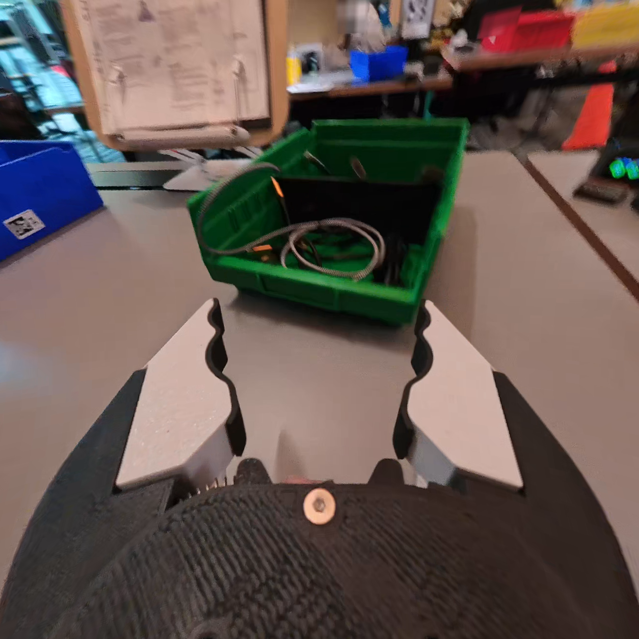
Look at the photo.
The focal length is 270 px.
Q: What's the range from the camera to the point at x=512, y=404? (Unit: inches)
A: About 2.9 in.
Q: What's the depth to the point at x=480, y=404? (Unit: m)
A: About 0.074 m.
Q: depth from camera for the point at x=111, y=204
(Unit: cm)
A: About 51.9 cm.
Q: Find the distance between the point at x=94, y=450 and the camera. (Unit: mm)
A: About 62 mm.
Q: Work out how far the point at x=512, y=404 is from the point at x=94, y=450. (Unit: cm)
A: About 10.6 cm.
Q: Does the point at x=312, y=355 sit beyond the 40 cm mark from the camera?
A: Nope.
